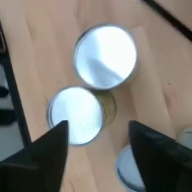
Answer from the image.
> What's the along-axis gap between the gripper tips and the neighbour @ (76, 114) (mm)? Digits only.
72
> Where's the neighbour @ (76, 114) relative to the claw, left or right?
left
